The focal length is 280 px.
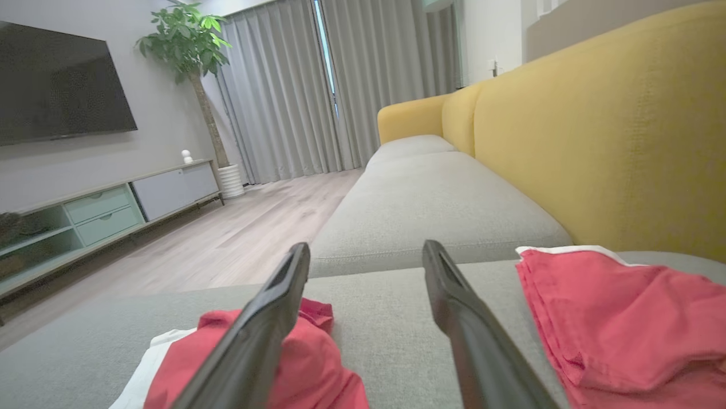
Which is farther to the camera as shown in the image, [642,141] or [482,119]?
[482,119]

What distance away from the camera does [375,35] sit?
3316 millimetres

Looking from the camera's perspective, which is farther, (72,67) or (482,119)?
(72,67)

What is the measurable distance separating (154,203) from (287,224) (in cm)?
111.3

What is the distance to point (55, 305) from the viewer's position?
1375 mm

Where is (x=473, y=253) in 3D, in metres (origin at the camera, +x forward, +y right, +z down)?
(0.551, 0.219, 0.096)

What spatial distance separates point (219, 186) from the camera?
2971mm

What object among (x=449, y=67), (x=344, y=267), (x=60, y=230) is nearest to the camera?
(x=344, y=267)

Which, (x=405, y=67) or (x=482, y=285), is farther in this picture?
(x=405, y=67)

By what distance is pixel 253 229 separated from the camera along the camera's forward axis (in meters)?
1.99

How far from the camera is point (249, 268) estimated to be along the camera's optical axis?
1.39m

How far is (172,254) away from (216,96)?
2.55 metres

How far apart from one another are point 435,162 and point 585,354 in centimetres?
109.4

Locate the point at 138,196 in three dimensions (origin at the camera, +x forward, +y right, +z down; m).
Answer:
(2.052, -1.647, -0.060)

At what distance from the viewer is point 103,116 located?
7.106 ft

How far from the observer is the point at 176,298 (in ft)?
1.50

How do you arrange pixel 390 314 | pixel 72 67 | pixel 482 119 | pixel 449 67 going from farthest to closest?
pixel 449 67 → pixel 72 67 → pixel 482 119 → pixel 390 314

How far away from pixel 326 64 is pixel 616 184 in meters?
3.53

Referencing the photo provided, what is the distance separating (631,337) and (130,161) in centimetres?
315.9

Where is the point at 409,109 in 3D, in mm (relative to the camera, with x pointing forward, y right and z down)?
(2664, 423, -860)

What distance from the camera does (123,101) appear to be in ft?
7.69

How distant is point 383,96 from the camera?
11.427ft

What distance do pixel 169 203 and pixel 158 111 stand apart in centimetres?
108.1
